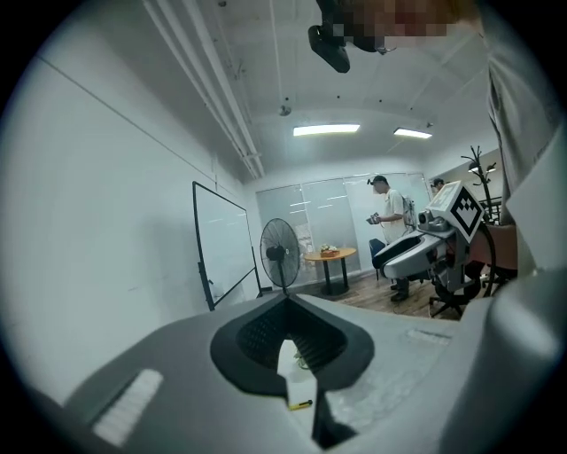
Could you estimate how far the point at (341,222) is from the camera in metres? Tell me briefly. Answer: Close to 2.96 m.
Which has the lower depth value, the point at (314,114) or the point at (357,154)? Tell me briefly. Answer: the point at (314,114)
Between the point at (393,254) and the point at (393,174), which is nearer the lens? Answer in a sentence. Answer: It's the point at (393,254).
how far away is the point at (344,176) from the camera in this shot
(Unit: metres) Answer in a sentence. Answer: The depth is 2.99 m.
